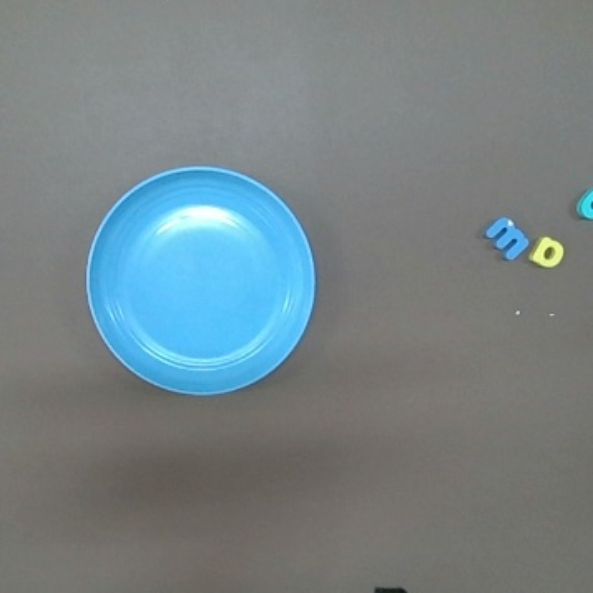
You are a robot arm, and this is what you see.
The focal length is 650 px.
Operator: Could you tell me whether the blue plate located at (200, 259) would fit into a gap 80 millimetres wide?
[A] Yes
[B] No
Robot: B
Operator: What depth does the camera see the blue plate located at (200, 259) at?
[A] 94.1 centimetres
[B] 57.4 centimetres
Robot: B
